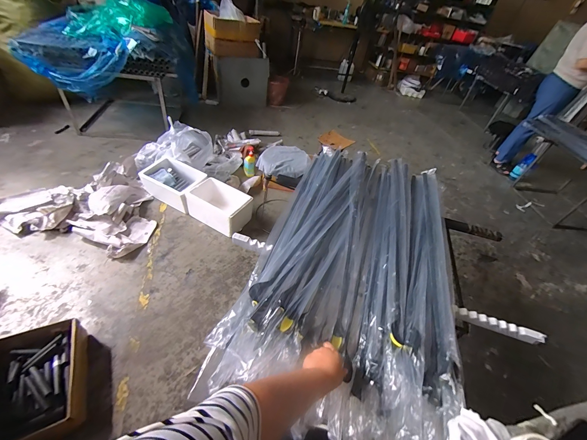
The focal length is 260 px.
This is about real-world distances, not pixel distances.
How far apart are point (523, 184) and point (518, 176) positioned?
0.269ft

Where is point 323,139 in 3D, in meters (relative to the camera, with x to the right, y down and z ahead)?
(0.221, -0.586, 1.876)

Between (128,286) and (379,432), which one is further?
(128,286)

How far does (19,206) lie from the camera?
1.433 m

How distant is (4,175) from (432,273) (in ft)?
7.807

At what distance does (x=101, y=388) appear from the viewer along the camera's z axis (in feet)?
2.985

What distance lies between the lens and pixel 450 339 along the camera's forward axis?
62.7 centimetres

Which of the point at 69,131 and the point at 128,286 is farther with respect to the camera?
the point at 69,131

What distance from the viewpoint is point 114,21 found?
5.374 feet

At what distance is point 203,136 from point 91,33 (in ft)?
3.114

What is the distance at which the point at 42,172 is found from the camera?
1674 mm

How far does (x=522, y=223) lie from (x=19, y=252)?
3008 millimetres

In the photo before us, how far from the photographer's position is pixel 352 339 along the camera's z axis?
0.654m

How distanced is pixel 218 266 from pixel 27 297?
2.598ft

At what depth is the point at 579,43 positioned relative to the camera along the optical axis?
65.66 inches

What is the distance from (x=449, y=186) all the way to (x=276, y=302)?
2.056 metres

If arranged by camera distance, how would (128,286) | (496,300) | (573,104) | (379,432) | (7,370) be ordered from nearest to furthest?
(379,432)
(7,370)
(128,286)
(496,300)
(573,104)

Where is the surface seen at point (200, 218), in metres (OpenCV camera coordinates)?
(-0.561, -0.009, 1.540)

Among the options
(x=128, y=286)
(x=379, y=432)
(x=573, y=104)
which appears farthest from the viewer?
(x=573, y=104)

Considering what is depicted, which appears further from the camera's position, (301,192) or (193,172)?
(193,172)

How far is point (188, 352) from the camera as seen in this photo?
3.378 ft

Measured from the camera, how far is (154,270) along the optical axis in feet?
4.184

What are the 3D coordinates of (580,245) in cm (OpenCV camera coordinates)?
(192.7, 17.4, 172.2)
